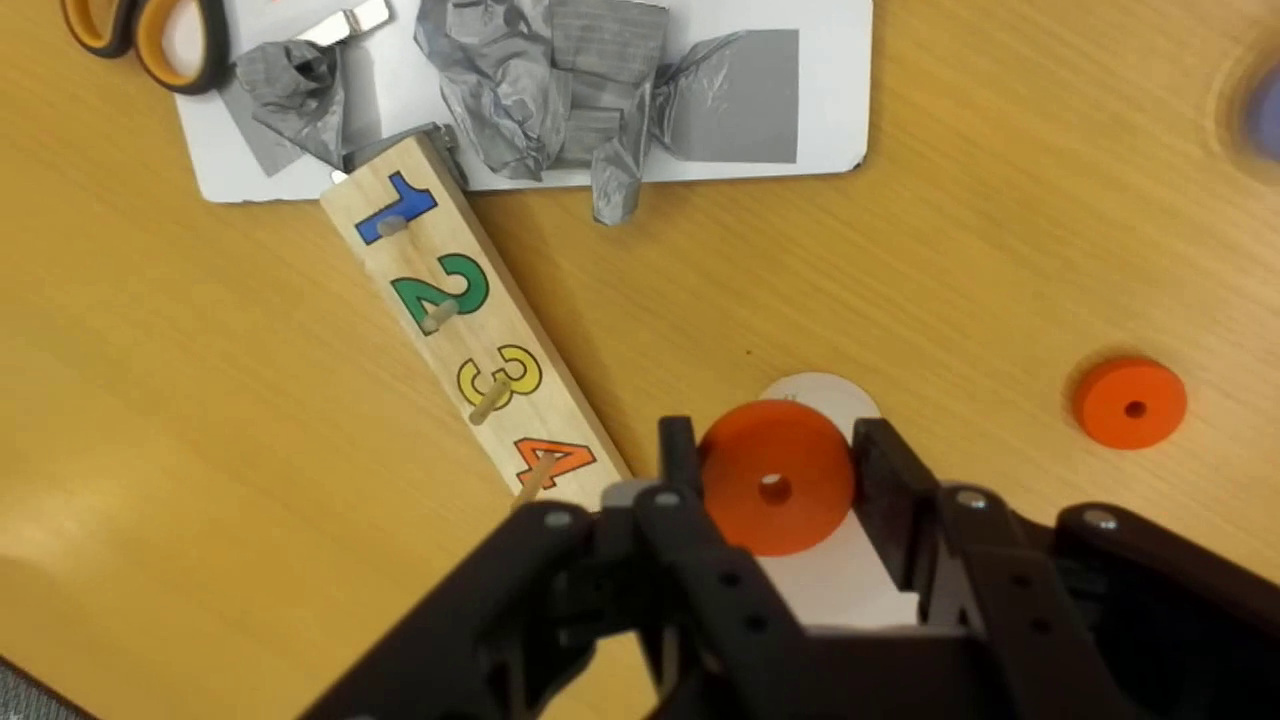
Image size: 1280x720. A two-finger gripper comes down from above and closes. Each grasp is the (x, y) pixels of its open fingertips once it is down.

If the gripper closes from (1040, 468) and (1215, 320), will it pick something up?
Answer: Yes

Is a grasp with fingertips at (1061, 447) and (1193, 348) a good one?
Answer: Yes

